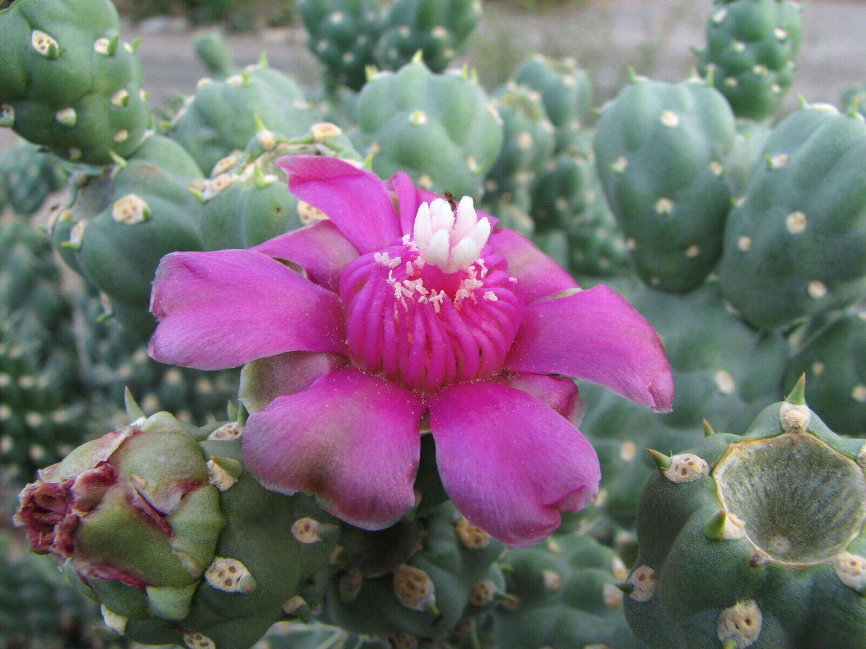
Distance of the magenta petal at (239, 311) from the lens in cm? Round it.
roughly 11 cm
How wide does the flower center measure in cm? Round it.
roughly 2 cm
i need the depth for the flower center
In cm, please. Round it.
roughly 11 cm
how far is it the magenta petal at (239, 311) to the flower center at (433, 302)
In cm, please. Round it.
roughly 2 cm
